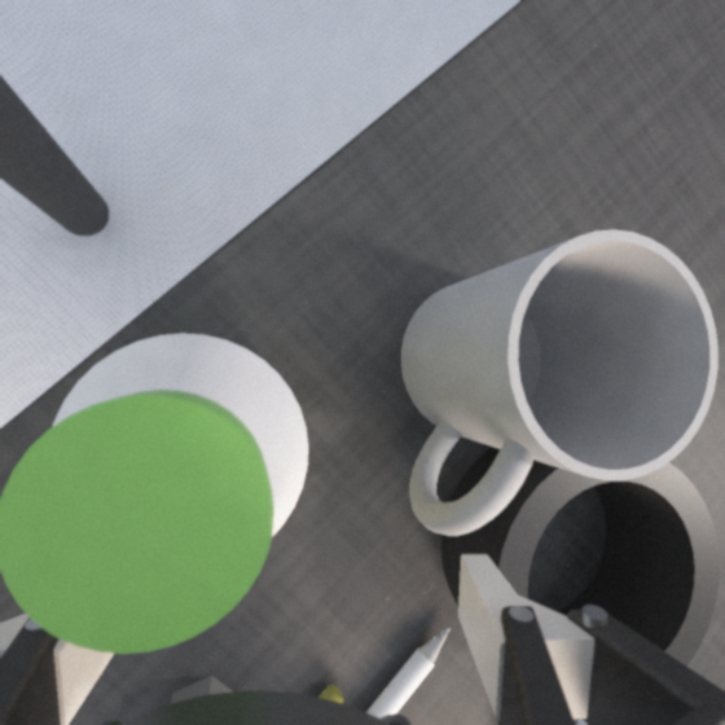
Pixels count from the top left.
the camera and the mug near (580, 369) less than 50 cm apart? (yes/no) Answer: yes
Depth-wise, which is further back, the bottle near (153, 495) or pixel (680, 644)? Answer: Pixel (680, 644), I'd say.
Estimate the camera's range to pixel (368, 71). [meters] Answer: The depth is 1.03 m.
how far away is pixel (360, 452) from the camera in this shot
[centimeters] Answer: Approximately 21 cm.
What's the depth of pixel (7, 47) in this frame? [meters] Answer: Roughly 0.87 m from the viewpoint.
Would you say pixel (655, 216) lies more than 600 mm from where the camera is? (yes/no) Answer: no
